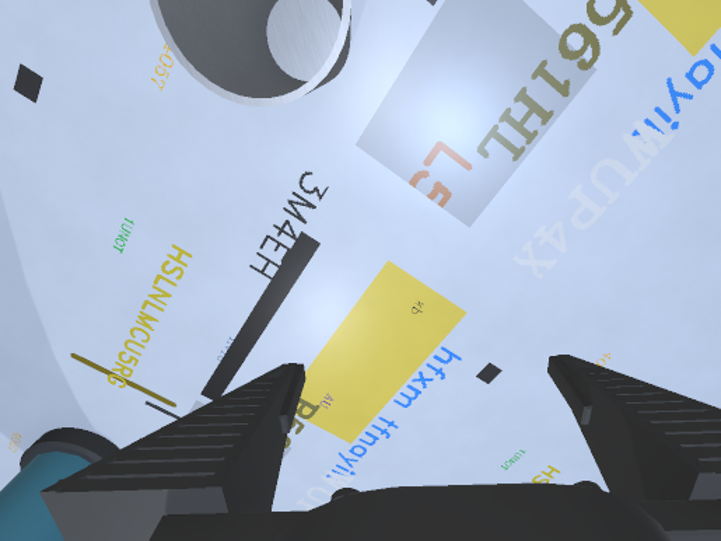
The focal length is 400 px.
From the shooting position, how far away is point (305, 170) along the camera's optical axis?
277mm

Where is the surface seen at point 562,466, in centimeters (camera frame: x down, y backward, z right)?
(18.3, -35.5, 18.9)

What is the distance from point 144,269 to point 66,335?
98 millimetres

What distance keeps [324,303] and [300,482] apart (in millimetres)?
199

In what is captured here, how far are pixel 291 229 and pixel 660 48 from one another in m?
0.252

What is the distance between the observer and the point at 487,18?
23.6 centimetres

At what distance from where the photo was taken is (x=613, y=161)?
0.844ft

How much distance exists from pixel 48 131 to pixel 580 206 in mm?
355

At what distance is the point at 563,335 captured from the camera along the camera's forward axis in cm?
30.6

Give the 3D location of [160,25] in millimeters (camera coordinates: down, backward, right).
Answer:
(-89, -159, -72)

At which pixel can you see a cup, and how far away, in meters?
[254,23], 0.229 meters

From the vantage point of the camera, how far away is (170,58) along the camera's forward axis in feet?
0.851

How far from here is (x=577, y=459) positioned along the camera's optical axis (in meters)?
0.350

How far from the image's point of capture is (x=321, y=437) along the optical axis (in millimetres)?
363

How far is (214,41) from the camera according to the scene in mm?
190
